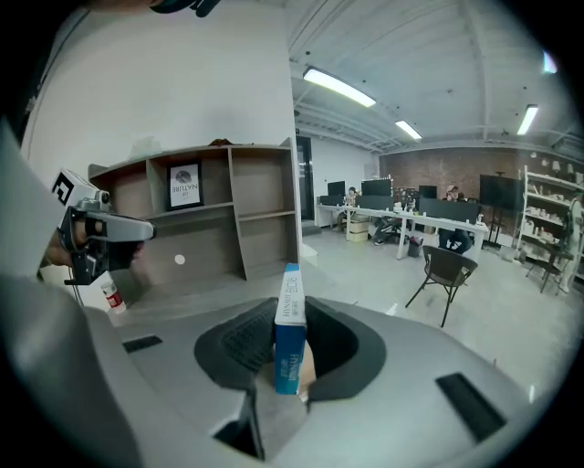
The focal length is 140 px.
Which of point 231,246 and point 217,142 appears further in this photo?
point 231,246

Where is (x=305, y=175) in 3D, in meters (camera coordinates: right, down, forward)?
(0.351, -1.521, 3.543)

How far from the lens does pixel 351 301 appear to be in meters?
0.411

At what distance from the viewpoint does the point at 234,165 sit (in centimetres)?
56.1

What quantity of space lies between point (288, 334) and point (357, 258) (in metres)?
2.363

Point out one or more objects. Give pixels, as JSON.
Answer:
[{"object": "small blue-and-white box", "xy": [289, 320]}]

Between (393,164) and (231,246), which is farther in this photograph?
(393,164)

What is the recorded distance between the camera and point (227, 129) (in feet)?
1.669

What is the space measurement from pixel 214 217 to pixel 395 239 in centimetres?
345.8

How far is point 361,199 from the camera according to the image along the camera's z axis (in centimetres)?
245.7

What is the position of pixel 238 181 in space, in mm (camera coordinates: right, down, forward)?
(-245, -233, 585)

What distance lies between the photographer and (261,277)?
59.7cm

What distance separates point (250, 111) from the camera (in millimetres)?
527

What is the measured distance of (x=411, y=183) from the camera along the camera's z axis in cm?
328.4

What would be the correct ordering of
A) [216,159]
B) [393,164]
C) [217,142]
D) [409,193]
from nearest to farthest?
[217,142], [216,159], [409,193], [393,164]

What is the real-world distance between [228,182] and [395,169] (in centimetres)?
517.0

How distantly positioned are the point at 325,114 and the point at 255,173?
2892mm

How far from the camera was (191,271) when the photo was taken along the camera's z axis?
1.878ft
